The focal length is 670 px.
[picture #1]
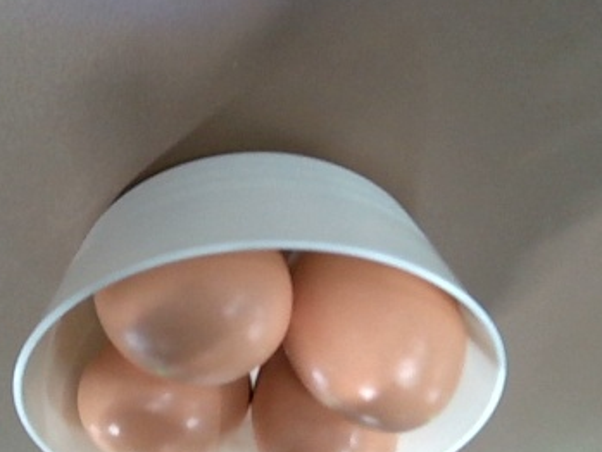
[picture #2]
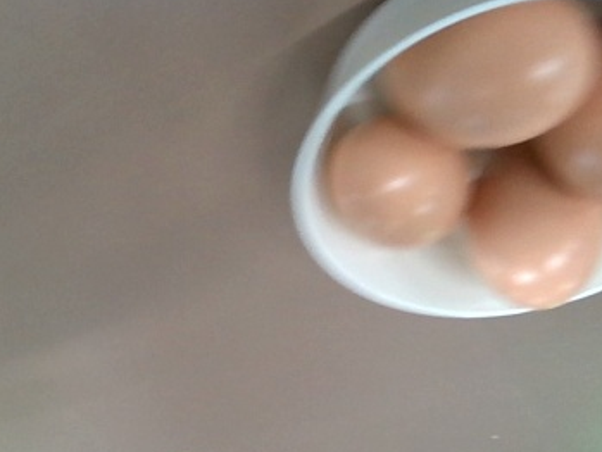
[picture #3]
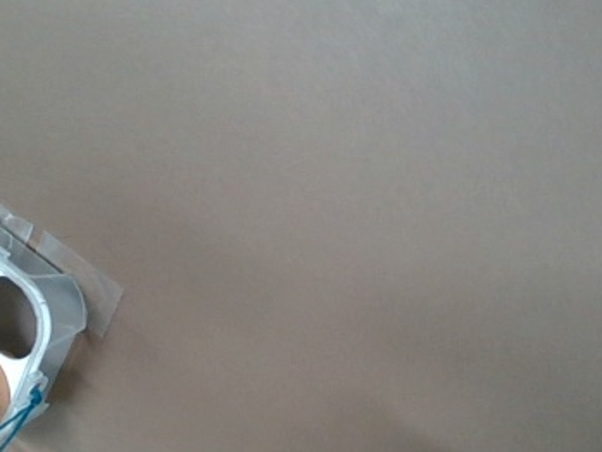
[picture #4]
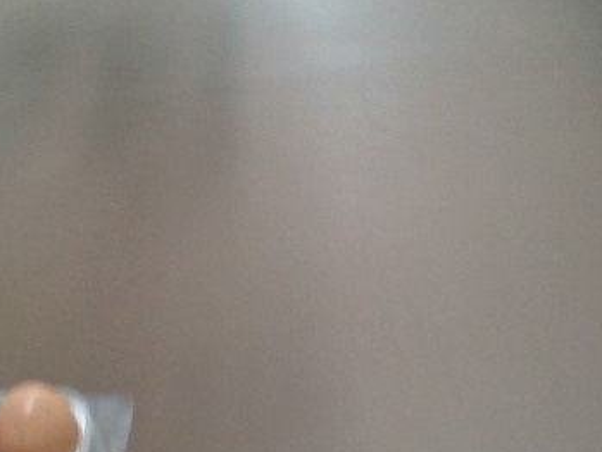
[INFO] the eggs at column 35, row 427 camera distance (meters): 0.28
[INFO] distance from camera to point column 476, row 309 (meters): 0.39
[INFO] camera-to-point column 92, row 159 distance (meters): 0.55
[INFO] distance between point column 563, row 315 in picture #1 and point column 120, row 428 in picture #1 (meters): 0.14
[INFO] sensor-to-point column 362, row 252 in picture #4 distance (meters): 0.44
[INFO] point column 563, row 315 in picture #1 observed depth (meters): 0.22
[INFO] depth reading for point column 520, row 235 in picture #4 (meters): 0.44
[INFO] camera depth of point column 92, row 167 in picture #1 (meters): 0.16
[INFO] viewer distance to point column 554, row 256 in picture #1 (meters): 0.20
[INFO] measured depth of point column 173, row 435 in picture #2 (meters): 0.42
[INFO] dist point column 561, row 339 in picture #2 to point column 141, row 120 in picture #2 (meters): 0.23
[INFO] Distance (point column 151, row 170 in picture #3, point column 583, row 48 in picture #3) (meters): 0.18
